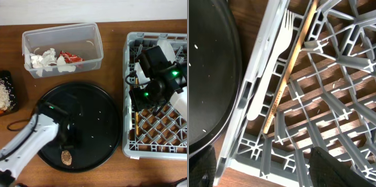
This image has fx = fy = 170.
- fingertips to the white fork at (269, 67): 16cm.
